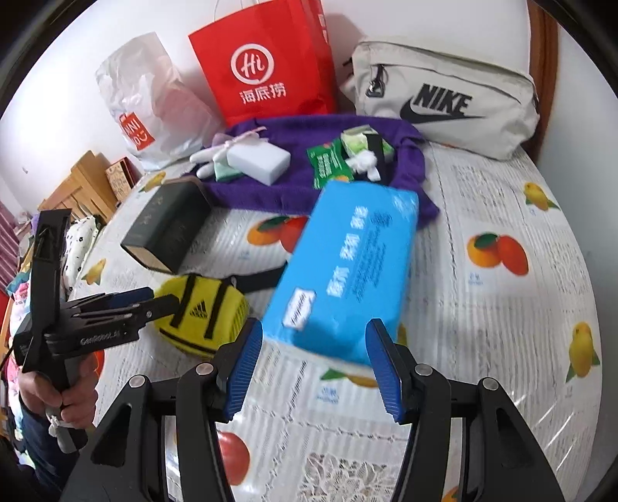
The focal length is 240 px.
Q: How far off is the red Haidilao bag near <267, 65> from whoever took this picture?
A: 11.8 inches or so.
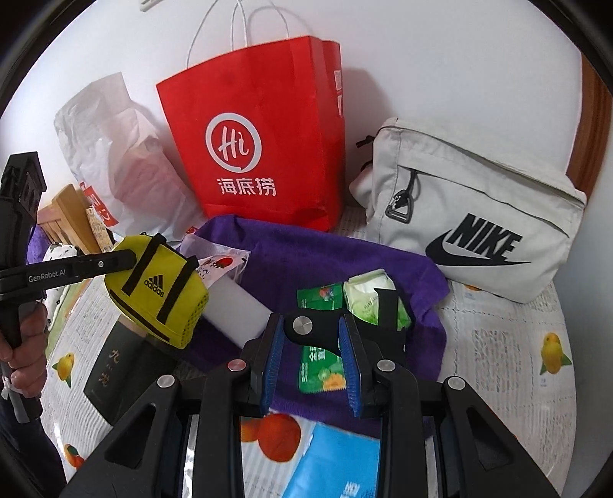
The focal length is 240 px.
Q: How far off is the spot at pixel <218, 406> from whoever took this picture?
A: 2.2 inches or so.
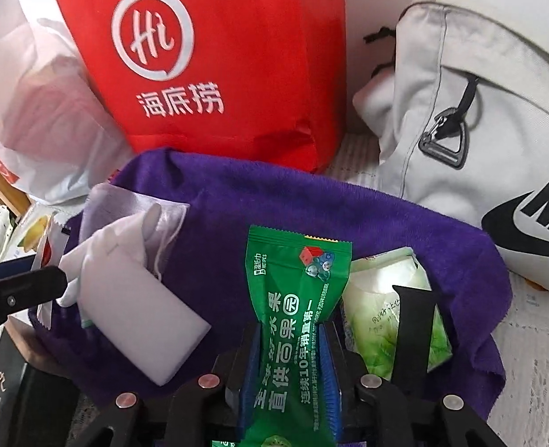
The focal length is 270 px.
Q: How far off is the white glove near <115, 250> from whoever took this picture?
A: 6.2 inches or so.
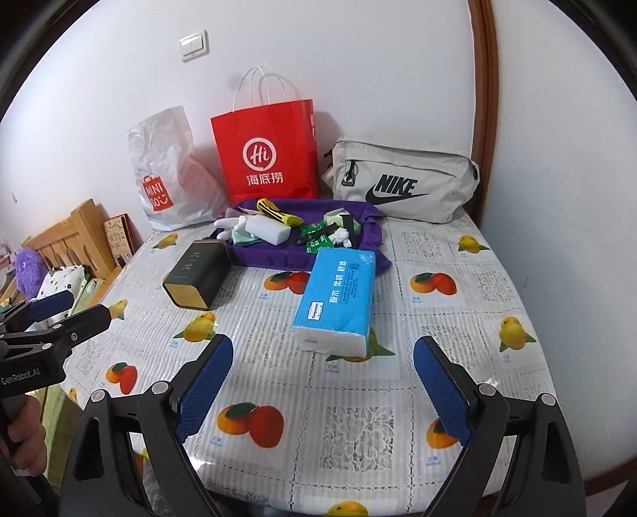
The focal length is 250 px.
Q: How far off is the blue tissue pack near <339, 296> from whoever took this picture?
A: 11.9 inches or so.
